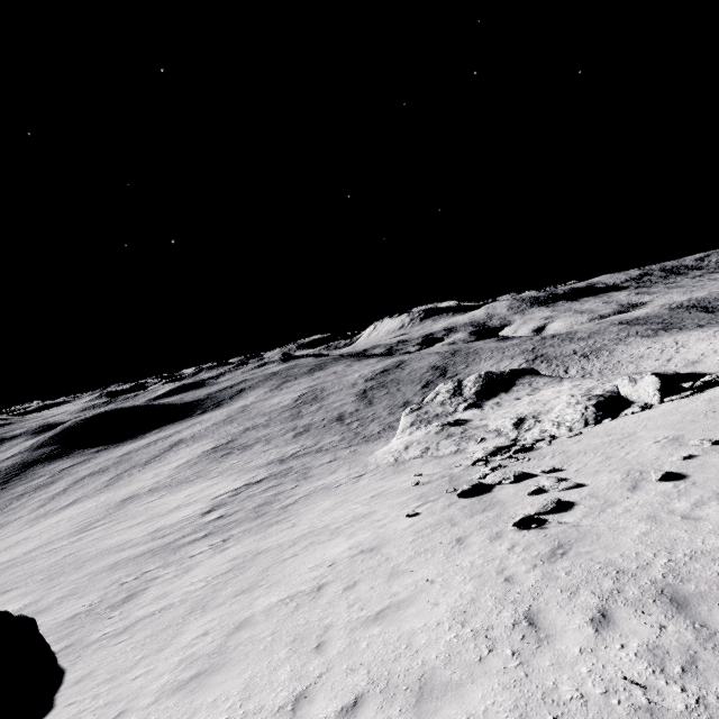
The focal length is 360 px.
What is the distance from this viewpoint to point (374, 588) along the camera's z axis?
9.05 meters

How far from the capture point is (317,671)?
6.55 meters

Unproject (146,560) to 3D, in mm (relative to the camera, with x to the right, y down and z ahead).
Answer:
(-11492, 10825, 19406)

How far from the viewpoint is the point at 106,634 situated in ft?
37.7

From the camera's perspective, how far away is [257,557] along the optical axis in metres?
14.6

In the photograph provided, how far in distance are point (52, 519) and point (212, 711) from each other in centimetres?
6381

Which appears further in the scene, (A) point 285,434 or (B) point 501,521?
(A) point 285,434

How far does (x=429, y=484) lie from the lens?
61.5 feet

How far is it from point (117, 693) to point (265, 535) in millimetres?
9941

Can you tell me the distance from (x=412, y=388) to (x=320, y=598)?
2516 inches

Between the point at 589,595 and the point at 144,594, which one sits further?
the point at 144,594

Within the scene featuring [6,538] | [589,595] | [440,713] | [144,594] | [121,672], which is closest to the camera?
[440,713]

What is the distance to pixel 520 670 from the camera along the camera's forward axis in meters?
5.17

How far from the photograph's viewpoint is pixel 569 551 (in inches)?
311

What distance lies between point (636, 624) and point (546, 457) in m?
12.3

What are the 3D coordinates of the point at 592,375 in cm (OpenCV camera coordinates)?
(3202, 224, 4938)

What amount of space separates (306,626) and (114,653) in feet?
20.1

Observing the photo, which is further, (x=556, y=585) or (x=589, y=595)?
(x=556, y=585)

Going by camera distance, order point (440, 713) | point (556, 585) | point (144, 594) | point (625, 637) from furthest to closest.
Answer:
point (144, 594) → point (556, 585) → point (625, 637) → point (440, 713)

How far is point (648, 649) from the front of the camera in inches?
191

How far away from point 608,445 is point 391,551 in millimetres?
10761

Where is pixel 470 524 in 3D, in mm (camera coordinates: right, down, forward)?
(3475, 5168, 11289)

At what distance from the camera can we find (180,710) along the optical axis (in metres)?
6.67
